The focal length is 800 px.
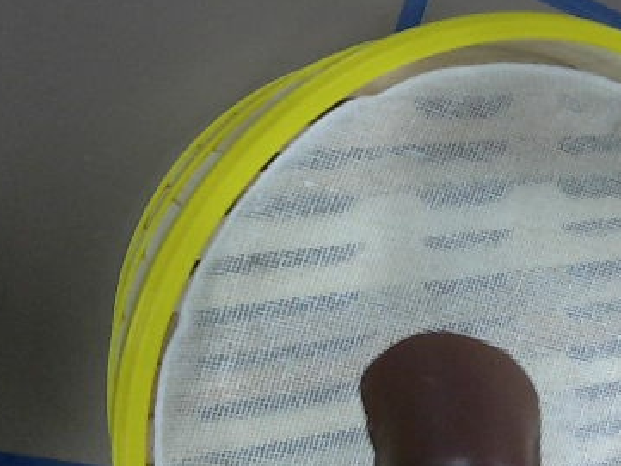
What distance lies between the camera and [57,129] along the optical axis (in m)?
0.293

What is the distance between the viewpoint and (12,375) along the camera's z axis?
0.299m

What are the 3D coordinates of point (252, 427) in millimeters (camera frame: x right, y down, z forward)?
(-16, 56, 231)

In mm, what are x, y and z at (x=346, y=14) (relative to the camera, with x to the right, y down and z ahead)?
(14, -86, 312)

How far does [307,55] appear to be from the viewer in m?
0.311

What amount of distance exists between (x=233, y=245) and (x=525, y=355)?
102 millimetres

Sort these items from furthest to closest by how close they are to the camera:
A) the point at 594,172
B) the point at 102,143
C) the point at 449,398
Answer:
the point at 102,143, the point at 594,172, the point at 449,398

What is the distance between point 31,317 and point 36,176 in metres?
0.051

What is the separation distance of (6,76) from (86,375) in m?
0.111

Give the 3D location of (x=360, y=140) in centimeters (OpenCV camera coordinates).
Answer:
(1.4, -2.6, 22.6)

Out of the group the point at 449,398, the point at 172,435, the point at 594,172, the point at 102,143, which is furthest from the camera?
the point at 102,143

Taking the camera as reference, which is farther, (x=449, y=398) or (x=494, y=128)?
(x=494, y=128)

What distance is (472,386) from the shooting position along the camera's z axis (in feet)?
0.494

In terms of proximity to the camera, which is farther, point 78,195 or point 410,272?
point 78,195

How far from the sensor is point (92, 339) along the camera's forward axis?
30.4 cm

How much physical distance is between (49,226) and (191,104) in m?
0.067

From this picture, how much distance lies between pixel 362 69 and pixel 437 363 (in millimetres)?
76

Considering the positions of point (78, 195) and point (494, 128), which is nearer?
point (494, 128)

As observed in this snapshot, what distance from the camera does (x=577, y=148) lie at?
0.247 metres

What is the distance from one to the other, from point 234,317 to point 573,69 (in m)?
0.120

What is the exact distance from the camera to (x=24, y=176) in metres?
0.292

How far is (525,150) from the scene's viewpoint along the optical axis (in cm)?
24.3

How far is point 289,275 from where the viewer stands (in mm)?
229
